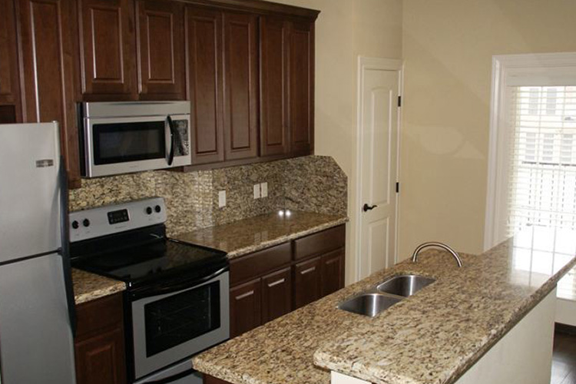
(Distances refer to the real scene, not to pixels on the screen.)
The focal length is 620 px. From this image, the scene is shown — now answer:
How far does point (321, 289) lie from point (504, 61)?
227cm

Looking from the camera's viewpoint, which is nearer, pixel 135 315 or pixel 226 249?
pixel 135 315

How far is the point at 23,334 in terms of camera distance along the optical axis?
2.70 m

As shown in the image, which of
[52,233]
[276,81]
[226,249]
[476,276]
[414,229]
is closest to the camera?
[476,276]

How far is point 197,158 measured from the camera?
4.02 metres

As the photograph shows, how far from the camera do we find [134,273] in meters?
3.35

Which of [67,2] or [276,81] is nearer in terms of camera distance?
[67,2]

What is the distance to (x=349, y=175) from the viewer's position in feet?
15.9

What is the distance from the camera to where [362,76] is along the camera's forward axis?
4.80 m

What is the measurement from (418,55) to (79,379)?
12.1 feet

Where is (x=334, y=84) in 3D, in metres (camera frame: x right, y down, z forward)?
(0.36, -0.84, 4.84)

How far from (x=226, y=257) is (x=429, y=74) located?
2.52 meters

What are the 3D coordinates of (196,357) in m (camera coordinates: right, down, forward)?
(-0.34, 0.61, 2.31)

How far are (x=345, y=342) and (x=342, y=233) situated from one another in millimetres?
3336

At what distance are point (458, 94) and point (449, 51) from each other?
0.36m

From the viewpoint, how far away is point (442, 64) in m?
5.14

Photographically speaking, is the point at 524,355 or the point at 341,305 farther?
the point at 341,305

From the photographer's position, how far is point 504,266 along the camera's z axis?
232 centimetres

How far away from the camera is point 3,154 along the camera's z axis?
2553 millimetres

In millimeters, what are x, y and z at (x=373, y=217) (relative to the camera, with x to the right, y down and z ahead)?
(708, 213, 5152)

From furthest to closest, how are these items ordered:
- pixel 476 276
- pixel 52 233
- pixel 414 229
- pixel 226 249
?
pixel 414 229, pixel 226 249, pixel 52 233, pixel 476 276

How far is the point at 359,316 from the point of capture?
2.66 meters

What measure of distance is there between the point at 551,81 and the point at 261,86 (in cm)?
219
